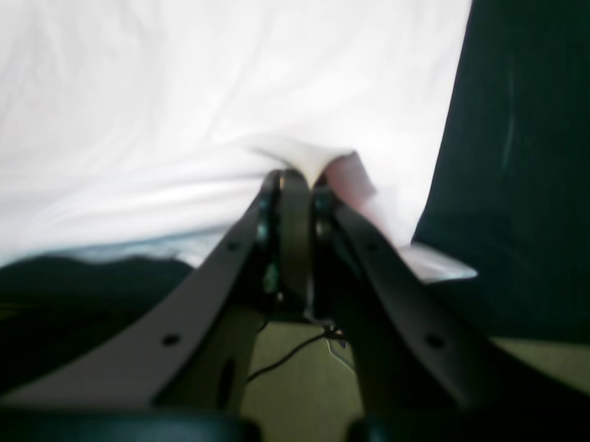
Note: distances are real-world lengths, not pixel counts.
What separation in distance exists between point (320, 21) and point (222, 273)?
170mm

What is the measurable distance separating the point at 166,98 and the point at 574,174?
0.815 feet

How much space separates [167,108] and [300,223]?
7.39 inches

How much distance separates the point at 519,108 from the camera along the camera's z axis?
166 millimetres

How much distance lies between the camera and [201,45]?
0.216 m

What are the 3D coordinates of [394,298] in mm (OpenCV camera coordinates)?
(20, 16, 67)

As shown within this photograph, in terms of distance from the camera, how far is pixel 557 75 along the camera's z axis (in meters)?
0.157

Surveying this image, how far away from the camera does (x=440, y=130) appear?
18.1 centimetres

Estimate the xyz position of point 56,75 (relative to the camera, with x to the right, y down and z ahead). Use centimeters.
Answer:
(-18.8, -11.4, 26.8)

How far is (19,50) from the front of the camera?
10.84 inches

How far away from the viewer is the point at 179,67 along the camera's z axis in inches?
8.91

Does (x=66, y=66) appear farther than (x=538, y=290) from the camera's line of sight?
Yes

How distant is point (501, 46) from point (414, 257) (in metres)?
0.116

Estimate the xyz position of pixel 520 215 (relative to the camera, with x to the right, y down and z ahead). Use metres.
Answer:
(0.122, -0.003, 0.178)

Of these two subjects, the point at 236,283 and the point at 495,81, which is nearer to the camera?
the point at 236,283

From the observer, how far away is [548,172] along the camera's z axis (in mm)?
169

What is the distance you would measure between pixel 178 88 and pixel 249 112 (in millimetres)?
56

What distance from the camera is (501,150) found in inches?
6.83

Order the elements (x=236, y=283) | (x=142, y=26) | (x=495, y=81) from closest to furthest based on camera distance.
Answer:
(x=236, y=283) → (x=495, y=81) → (x=142, y=26)

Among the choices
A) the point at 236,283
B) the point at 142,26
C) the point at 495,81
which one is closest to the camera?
the point at 236,283

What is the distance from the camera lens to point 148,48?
9.09 inches

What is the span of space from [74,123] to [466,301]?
31.8cm

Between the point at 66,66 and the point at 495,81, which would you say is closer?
the point at 495,81
